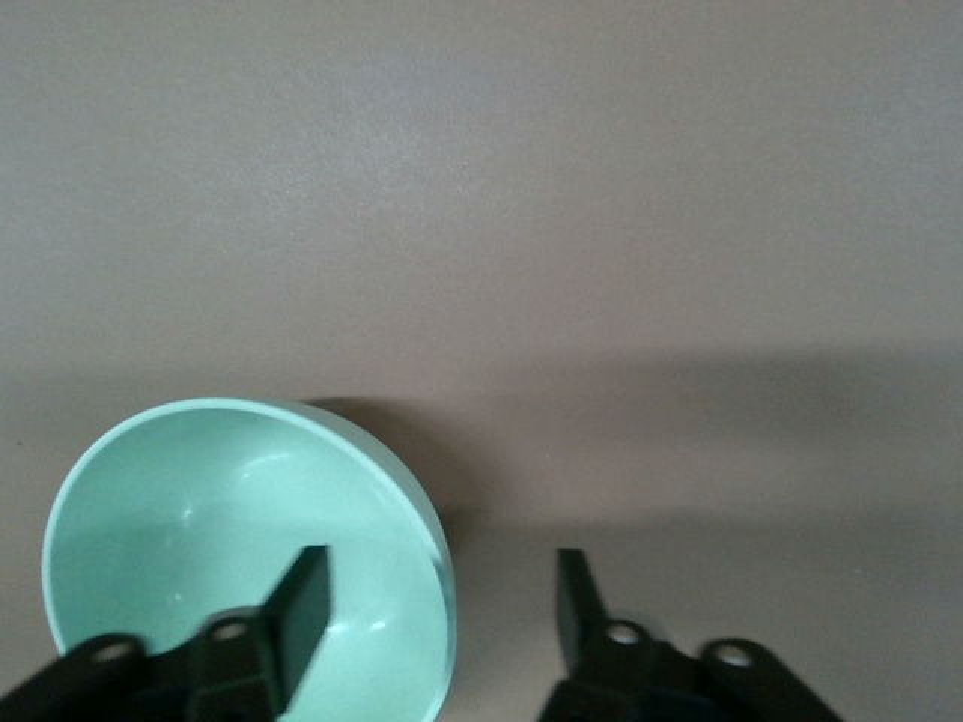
> Give the distance from the end effector fingertips to the green bowl located at column 196, row 512.
[A] 10.7cm [B] 17.4cm [C] 28.2cm
A
